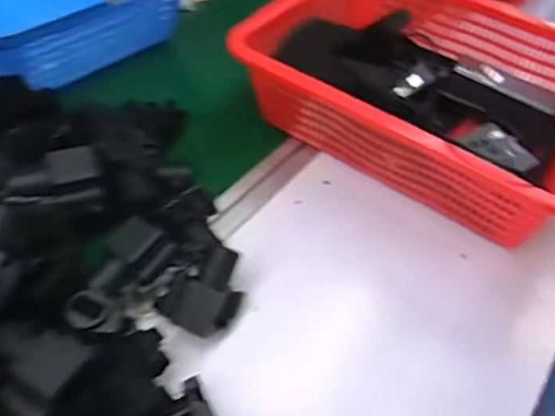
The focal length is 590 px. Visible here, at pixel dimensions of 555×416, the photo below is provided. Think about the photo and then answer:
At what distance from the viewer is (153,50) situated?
0.809 metres

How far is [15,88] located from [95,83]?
0.173 metres

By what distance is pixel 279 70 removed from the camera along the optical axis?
58.0 centimetres

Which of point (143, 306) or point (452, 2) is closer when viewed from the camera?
point (143, 306)

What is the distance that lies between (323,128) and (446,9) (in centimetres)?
26.1

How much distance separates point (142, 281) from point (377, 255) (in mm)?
237

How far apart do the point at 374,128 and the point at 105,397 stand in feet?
1.059

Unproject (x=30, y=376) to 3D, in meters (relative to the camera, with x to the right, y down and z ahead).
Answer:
(-0.150, 0.100, 0.384)

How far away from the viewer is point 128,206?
0.525 meters

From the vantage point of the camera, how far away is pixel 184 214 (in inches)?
20.72

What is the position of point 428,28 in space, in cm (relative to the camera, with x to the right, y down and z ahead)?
(19.6, -23.4, 73.2)

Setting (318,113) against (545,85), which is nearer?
(318,113)

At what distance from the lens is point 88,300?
0.445 meters

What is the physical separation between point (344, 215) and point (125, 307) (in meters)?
0.229

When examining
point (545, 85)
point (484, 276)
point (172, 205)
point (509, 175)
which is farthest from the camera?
point (545, 85)

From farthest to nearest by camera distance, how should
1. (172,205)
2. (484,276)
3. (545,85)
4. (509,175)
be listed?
(545,85) → (484,276) → (172,205) → (509,175)

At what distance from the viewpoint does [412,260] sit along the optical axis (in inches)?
23.58

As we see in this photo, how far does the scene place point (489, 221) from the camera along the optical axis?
0.552 meters

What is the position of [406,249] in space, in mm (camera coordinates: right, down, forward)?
(130, 39, 597)

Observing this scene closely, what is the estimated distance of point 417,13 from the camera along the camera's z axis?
2.410ft

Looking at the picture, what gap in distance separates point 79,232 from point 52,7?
42.2 centimetres

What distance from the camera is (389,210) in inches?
23.31

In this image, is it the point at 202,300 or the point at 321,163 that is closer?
the point at 202,300
